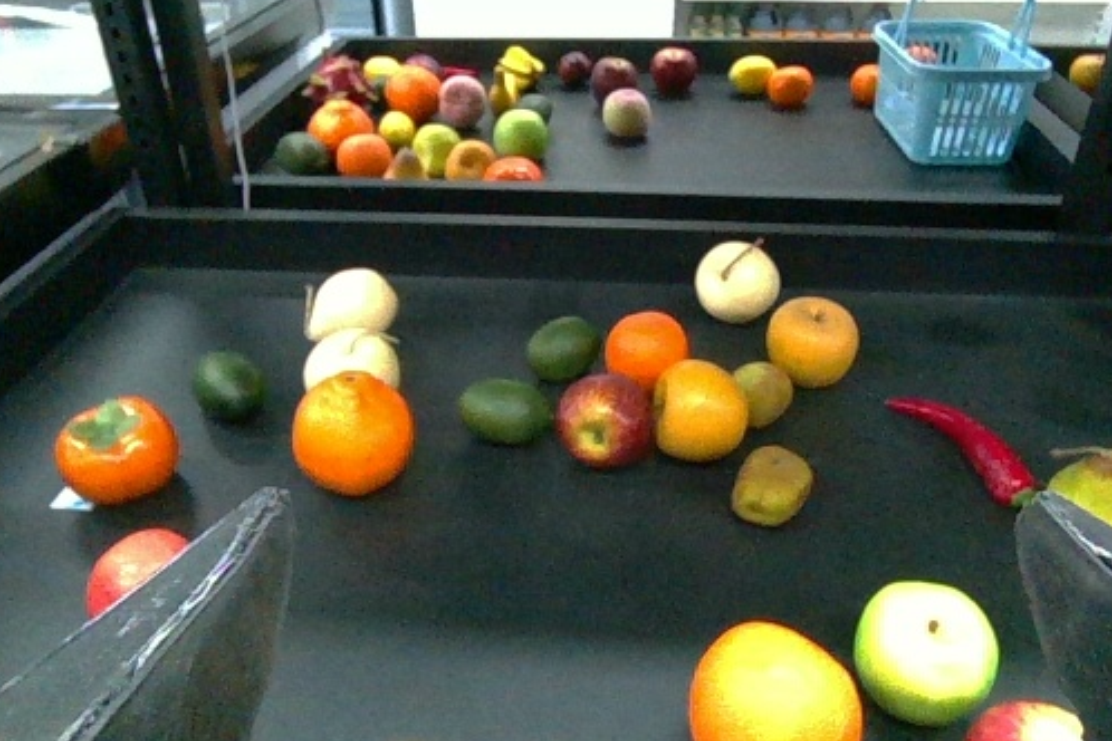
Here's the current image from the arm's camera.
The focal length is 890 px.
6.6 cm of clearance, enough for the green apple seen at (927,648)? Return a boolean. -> False
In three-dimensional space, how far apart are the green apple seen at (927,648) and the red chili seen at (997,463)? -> ~24.5 cm.
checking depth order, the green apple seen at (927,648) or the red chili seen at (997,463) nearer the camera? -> The green apple.
